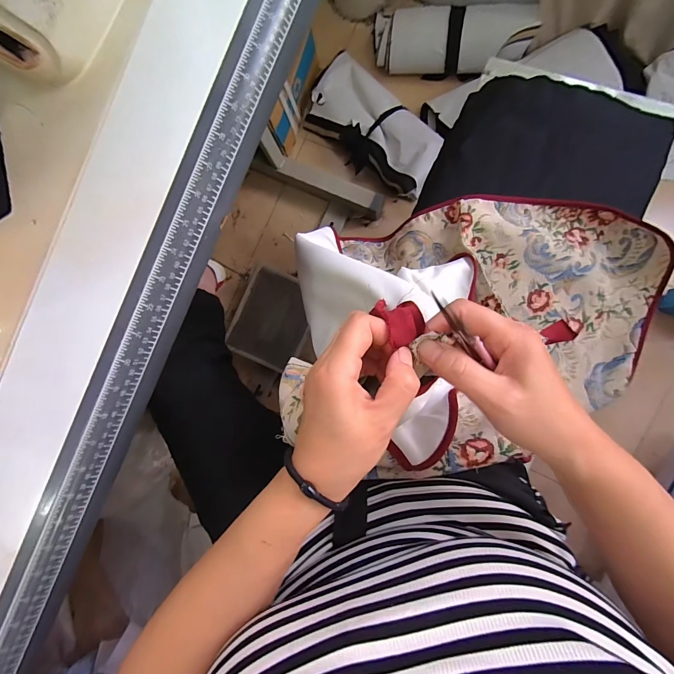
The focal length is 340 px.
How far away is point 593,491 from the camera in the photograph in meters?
0.21

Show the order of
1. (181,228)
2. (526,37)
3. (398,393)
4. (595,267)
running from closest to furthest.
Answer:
1. (398,393)
2. (181,228)
3. (595,267)
4. (526,37)

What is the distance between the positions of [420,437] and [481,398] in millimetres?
147

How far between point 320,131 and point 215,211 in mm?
812

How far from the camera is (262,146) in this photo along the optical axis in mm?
851

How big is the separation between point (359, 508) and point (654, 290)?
48.6cm

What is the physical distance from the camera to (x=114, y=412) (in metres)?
0.30

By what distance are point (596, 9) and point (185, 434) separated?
121.8 centimetres

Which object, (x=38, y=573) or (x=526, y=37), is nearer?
(x=38, y=573)

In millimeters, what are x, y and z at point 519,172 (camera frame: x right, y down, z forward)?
(267, -241, 497)

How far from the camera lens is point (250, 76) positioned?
27.7cm

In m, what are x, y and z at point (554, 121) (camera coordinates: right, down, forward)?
(0.301, -0.298, 0.471)

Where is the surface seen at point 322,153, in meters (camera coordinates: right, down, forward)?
(-0.043, -0.531, 0.986)

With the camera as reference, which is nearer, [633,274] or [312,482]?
[312,482]

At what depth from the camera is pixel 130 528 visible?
3.461 ft

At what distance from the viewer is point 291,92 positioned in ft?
2.81

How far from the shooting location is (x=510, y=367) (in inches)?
8.08

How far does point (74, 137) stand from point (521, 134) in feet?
1.76

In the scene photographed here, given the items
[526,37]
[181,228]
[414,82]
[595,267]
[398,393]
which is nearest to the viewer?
[398,393]

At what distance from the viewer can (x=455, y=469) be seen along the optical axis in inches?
12.47

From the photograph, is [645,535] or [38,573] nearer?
[645,535]

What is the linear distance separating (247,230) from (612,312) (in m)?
0.91

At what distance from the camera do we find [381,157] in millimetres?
886
